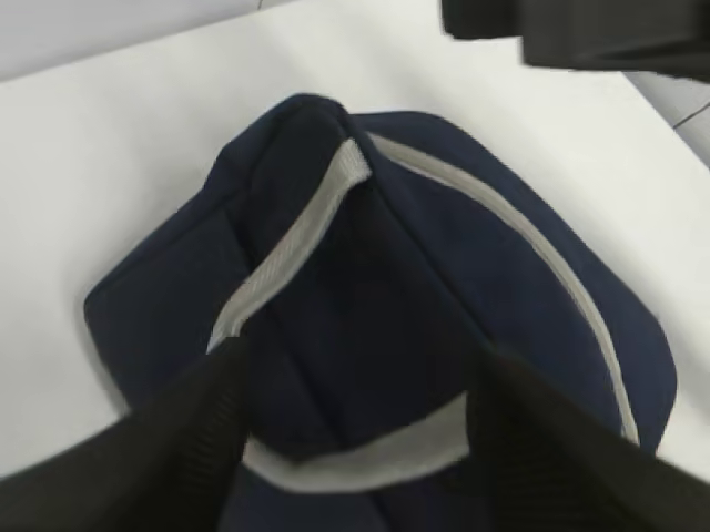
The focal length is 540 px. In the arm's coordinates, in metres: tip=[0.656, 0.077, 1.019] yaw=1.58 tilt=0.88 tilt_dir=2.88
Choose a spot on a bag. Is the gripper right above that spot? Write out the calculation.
Bag: at (407, 294)
Spot straight below the gripper: (258, 461)
Error right in the image ≈ 0.043 m
Error up in the image ≈ 0.057 m
Image right, in the arm's axes = (cos(yaw), sin(yaw)) = (cos(1.58), sin(1.58)) = (-0.009, 1.000)
Image up, in the arm's axes = (-sin(yaw), cos(yaw)) = (-1.000, -0.009)
Move = error right · image right + error up · image up = 0.043 · (-0.009, 1.000) + 0.057 · (-1.000, -0.009) = (-0.057, 0.042) m
Target = tip + move = (0.656, 0.077) + (-0.057, 0.042) = (0.599, 0.119) m
Length of the move = √((-0.057)² + 0.042²) = 0.071 m
Lined up (within 0.02 m)? 0.071 ≥ 0.02, so no
